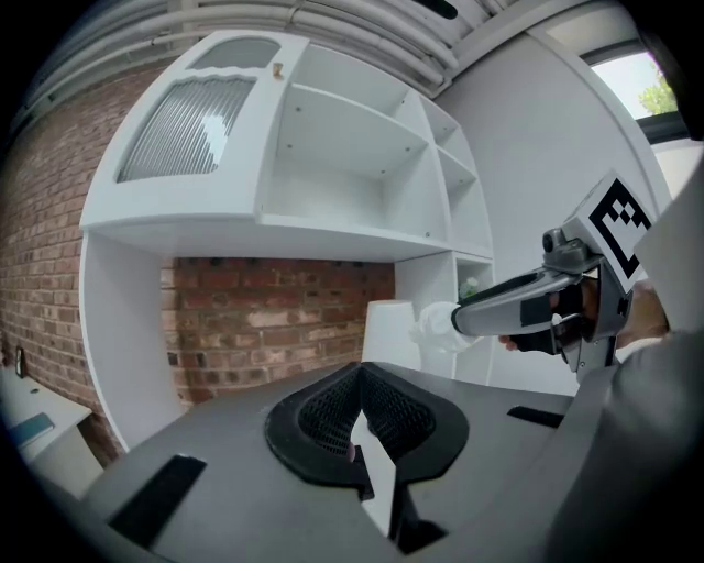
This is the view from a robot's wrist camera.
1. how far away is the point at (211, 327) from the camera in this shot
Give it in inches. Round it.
Roughly 15 in.
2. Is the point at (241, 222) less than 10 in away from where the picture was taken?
Yes
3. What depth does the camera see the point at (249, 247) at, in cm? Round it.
Depth: 30 cm.
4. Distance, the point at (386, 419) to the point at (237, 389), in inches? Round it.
The distance is about 22 in.
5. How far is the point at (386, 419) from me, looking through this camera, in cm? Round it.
Roughly 7 cm from the viewpoint.
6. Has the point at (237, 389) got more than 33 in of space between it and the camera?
No
